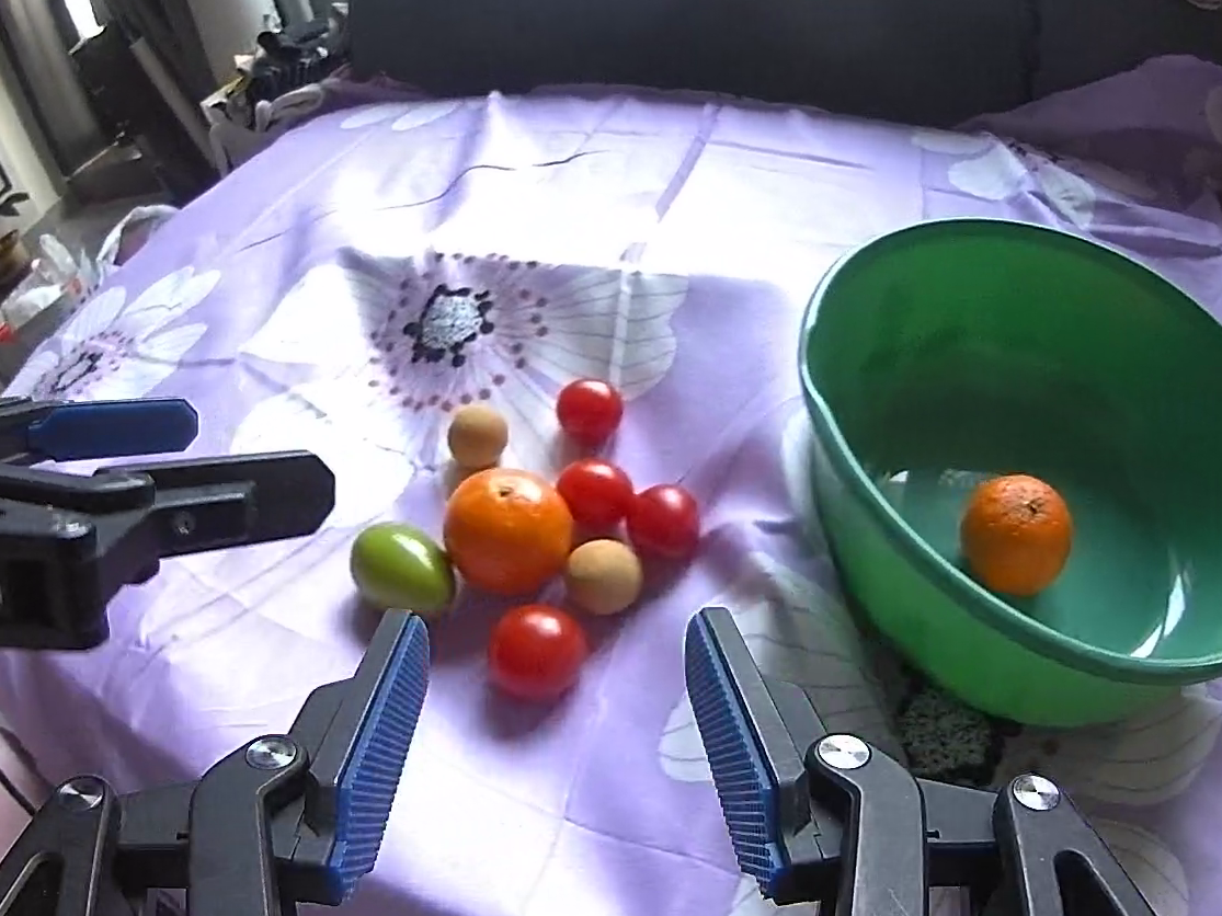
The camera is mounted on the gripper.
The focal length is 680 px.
Question: camera frame: the location of the green fruit at x=398, y=561 relative to the green plastic bowl at x=970, y=348, as left/right, up/down, forward/back distances? [cm] Use signs: + is right and down and forward.
Answer: [-24.3, 8.5, -3.7]

Question: Fingers open to 4 centimeters. Is the tomato at x=538, y=650 narrow enough for them? Reply YES or NO.
Answer: YES.

Question: Pretend the robot grabs the green plastic bowl at x=970, y=348 and brings it to the tomato at x=538, y=650. Does the gripper carry it left or right in the frame?
Answer: left

Question: Starting at the tomato at x=538, y=650 in the picture, would you move down or up to reach the green plastic bowl at x=970, y=348?
Answer: up

